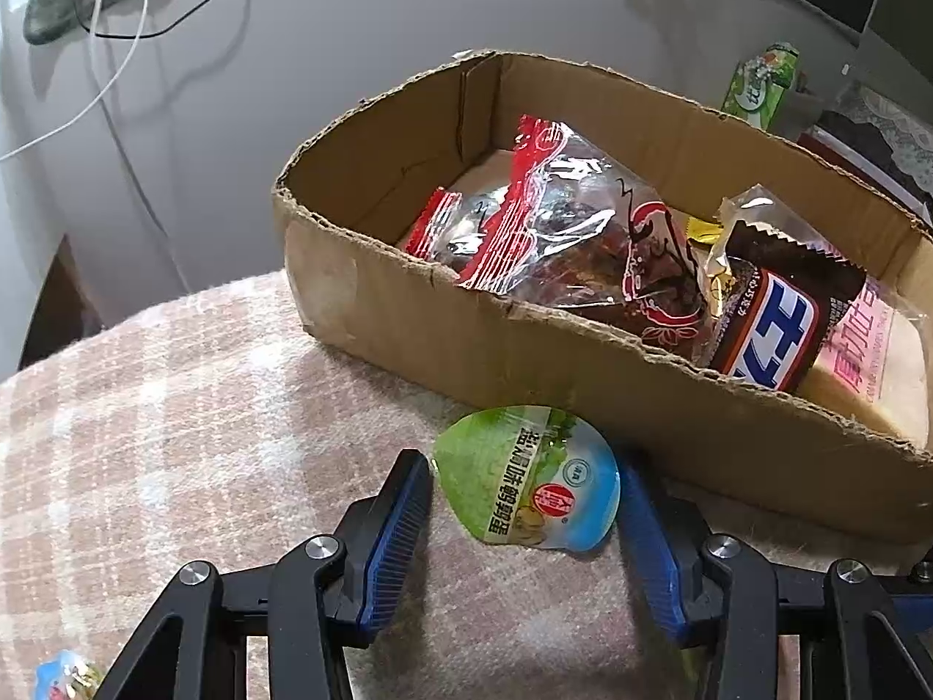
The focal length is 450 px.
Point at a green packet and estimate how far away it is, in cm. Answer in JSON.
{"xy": [533, 477], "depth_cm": 10.9}
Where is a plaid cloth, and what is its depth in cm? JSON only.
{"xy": [195, 431], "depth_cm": 11.6}
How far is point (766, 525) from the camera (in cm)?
12.6
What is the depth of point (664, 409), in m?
0.09
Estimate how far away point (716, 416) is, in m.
0.09
